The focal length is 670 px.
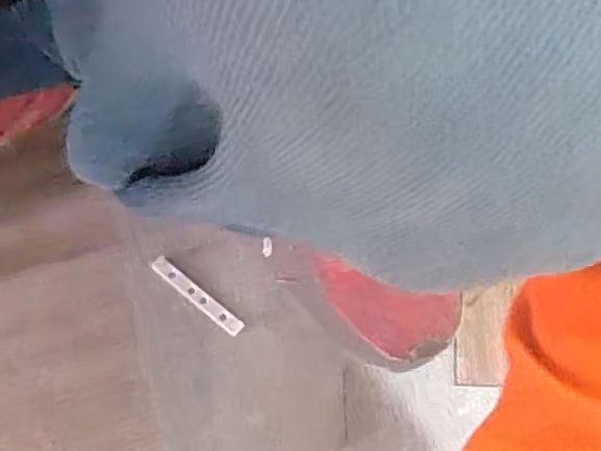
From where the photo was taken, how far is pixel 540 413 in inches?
8.62

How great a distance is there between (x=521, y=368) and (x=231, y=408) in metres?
0.28

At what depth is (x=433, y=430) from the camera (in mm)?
456

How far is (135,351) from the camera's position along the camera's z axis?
496 millimetres

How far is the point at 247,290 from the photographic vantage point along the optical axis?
51.0 cm

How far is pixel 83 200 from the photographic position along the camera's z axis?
0.55 meters

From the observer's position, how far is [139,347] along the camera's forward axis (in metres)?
0.50

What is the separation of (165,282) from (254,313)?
0.07m

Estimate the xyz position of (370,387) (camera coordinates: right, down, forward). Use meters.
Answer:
(0.050, 0.108, 0.469)

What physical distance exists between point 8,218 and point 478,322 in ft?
1.19

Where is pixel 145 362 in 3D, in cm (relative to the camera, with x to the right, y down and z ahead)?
(-10.4, 9.1, 49.2)

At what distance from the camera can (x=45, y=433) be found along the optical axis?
18.59 inches

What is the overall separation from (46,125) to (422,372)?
1.208ft

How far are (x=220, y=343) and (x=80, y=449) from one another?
10.7 centimetres

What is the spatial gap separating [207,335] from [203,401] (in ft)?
0.15

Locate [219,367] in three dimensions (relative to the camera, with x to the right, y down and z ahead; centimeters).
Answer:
(-5.2, 9.5, 48.4)

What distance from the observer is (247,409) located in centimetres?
47.0

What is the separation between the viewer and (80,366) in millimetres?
493
